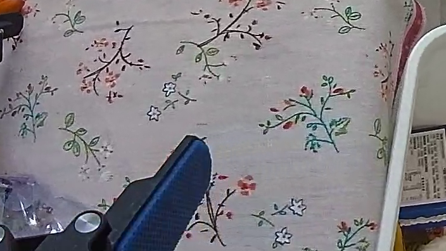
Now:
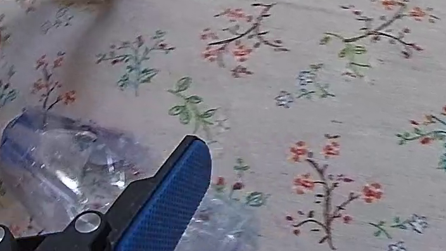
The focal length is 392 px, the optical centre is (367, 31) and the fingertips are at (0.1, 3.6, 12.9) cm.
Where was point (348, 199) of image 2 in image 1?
[226, 196]
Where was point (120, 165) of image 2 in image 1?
[36, 206]
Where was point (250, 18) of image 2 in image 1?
[114, 44]
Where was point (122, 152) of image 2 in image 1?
[30, 195]
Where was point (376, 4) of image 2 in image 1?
[223, 3]
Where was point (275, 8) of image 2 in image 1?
[134, 29]
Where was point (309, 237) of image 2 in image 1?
[200, 238]
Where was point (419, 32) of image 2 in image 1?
[266, 21]
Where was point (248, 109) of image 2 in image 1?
[125, 130]
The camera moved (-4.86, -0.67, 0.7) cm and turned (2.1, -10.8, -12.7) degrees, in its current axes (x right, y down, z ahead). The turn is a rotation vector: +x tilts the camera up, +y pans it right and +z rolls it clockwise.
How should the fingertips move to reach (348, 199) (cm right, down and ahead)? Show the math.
Match in image 1: (226, 196)
Lens distortion: too large to triangulate
Depth by eye: about 19.1 cm
Right of the camera: about -1.0 cm
Down from the camera: about 8.8 cm
From the fingertips = (right, down, depth) - fingertips = (-1.0, 8.8, 19.1) - (0.1, 3.6, 12.9) = (-1.1, 5.2, 6.2) cm
Is that point where the fingertips would close? no
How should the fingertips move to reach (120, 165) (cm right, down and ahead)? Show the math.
Match in image 1: (36, 206)
Lens distortion: too large to triangulate
Depth by eye: about 18.0 cm
Right of the camera: about -13.9 cm
Down from the camera: about 7.5 cm
From the fingertips = (right, down, depth) - fingertips = (-13.9, 7.5, 18.0) - (0.1, 3.6, 12.9) = (-14.0, 3.9, 5.1) cm
Is that point where the fingertips would close? no
